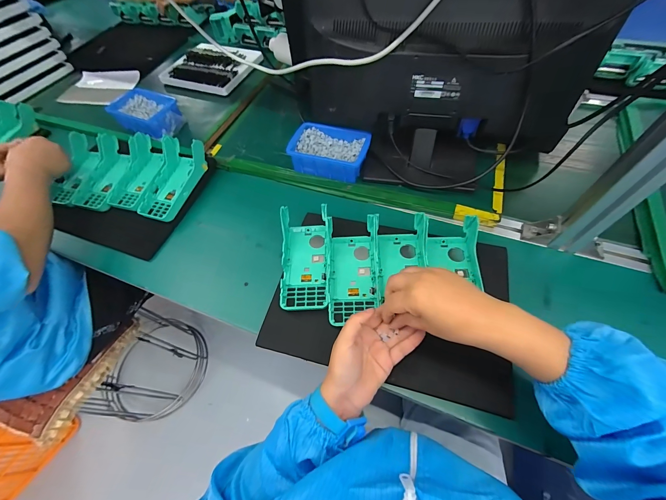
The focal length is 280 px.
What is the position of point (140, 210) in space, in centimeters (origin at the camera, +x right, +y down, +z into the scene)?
(-37.4, -7.7, 54.9)

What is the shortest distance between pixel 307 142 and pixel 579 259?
0.511 metres

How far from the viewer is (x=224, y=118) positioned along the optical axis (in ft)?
2.304

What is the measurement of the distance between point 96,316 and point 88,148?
383mm

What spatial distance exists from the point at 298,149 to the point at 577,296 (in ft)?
1.721

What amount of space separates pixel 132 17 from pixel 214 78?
0.637m

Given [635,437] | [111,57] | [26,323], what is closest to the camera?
[635,437]

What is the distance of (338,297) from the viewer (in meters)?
0.433

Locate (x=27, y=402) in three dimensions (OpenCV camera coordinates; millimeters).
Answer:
(-640, 320, 592)

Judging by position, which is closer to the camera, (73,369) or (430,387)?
(430,387)

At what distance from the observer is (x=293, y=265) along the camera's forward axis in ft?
1.531

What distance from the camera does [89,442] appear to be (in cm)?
102.8

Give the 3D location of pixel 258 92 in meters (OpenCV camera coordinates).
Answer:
(-0.193, -0.407, 0.730)

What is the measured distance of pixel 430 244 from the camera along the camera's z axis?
46.9 centimetres

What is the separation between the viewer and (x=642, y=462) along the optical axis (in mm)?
217

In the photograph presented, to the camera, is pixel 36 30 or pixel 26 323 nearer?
pixel 26 323

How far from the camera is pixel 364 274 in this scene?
1.478 ft

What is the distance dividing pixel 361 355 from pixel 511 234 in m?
0.348

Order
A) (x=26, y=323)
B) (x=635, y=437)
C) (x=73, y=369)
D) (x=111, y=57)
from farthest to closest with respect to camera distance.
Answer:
(x=111, y=57) > (x=73, y=369) > (x=26, y=323) > (x=635, y=437)

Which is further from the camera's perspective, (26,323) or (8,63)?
(8,63)

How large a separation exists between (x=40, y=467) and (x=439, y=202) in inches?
59.70

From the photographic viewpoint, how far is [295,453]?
1.014 feet

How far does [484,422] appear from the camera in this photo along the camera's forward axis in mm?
368
